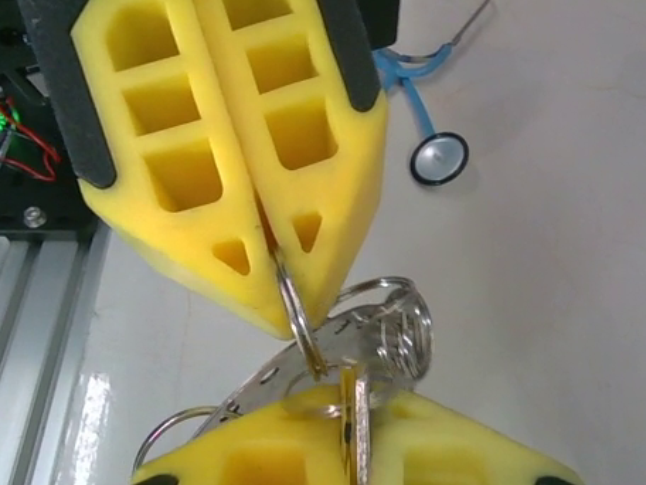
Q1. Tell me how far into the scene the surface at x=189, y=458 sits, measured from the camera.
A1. 70 mm.

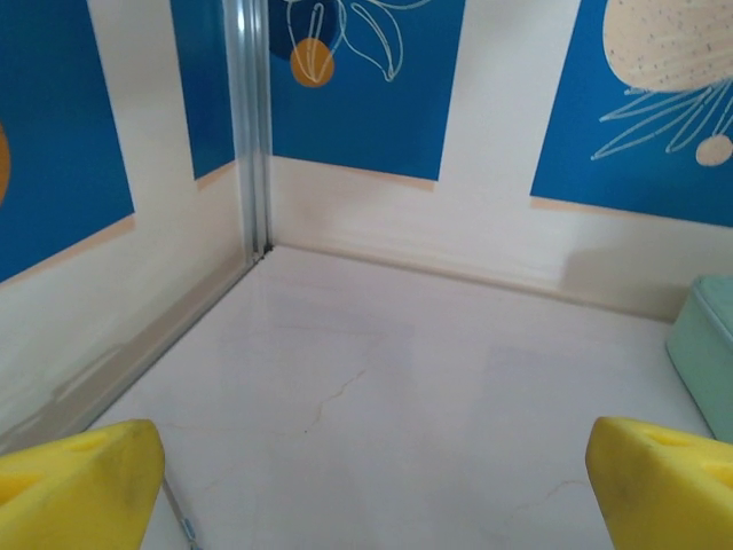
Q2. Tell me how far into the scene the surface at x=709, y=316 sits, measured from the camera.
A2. 460 mm.

